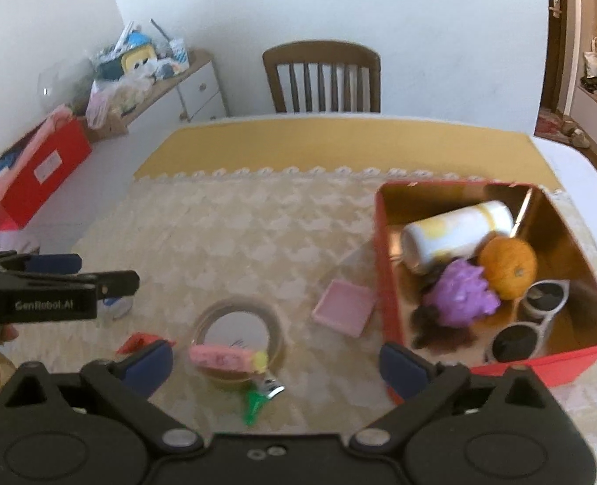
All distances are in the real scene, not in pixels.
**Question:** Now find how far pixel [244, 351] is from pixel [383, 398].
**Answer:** 4.2 in.

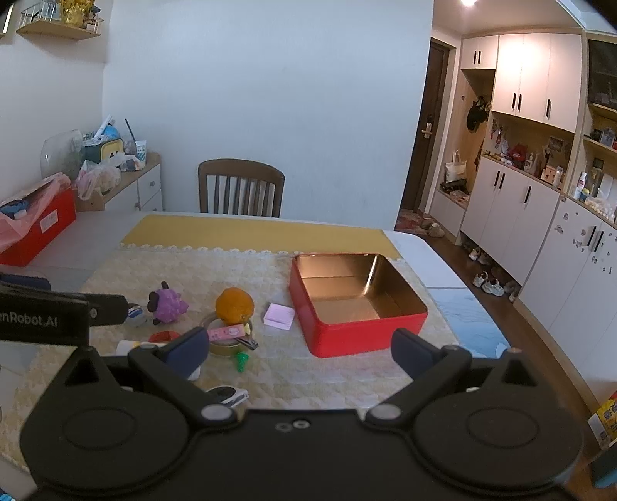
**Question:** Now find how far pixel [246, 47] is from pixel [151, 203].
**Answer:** 33.4 in.

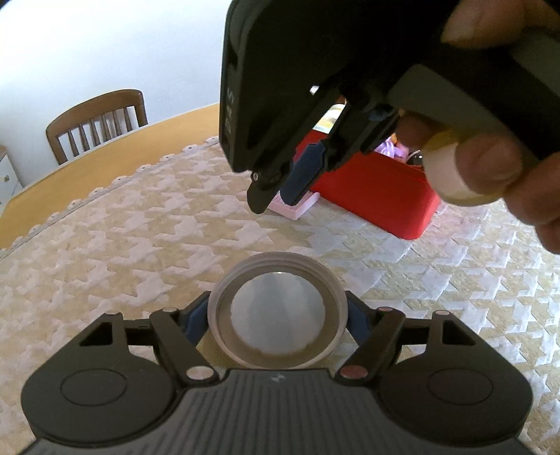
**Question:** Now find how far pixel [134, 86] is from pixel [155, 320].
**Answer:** 44.7 in.

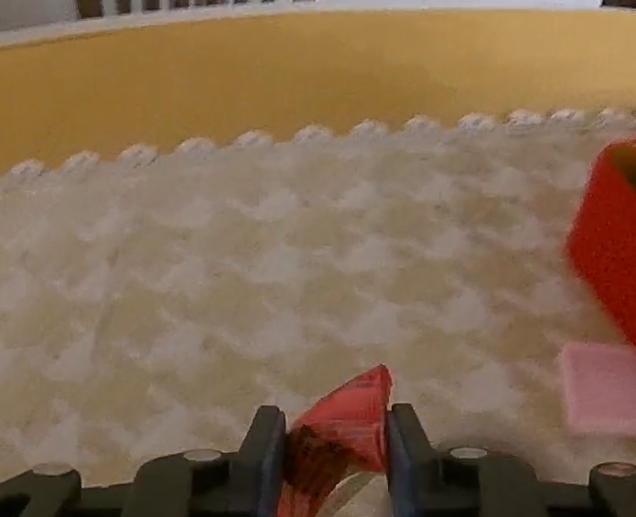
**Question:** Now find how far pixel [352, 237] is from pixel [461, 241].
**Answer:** 2.2 in.

